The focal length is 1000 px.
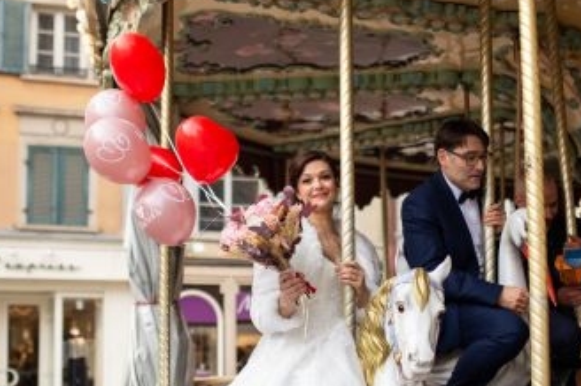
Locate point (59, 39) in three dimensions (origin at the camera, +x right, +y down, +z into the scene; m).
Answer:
(-4.76, -3.14, 21.01)

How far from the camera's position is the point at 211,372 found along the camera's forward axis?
2138 cm

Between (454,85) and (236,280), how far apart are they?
45.9 ft

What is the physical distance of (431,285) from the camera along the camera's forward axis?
3.92 metres

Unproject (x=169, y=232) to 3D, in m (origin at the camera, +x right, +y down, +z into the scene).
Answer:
(-0.63, 0.21, 5.22)

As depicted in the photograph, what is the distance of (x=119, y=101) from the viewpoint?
5356mm

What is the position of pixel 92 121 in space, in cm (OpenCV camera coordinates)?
(-104, -37, 533)

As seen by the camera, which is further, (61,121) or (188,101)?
(61,121)

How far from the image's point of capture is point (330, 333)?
14.9ft

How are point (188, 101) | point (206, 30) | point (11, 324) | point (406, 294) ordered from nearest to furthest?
point (406, 294) < point (206, 30) < point (188, 101) < point (11, 324)

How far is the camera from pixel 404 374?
12.9 feet

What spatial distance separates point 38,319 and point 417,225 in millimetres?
16985

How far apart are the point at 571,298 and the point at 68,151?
16999 mm

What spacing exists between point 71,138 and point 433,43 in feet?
47.0

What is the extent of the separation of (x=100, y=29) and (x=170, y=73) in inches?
38.7

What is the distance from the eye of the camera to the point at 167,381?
5.45 meters

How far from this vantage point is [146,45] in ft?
17.2

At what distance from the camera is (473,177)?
4537mm

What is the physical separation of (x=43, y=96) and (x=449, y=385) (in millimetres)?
17558

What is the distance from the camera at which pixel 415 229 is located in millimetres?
4440

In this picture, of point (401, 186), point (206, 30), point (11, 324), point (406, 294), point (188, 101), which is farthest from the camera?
point (11, 324)

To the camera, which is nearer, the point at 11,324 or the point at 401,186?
the point at 401,186
